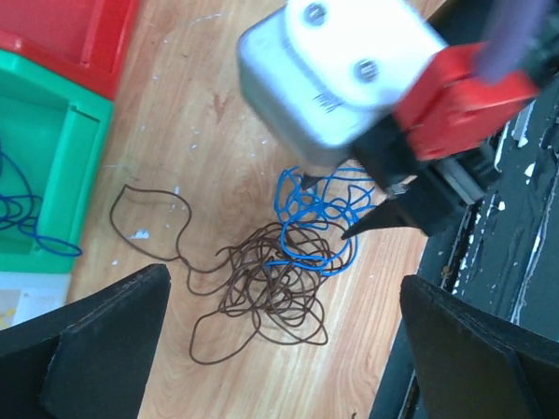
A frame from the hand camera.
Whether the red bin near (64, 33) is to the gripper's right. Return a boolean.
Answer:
False
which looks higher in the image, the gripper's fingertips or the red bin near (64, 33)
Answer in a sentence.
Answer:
The red bin near (64, 33) is higher in the image.
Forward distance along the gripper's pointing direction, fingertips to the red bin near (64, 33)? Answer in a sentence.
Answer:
In the pointing direction, the distance still to close between the jaws and the red bin near (64, 33) is 8.4 in.
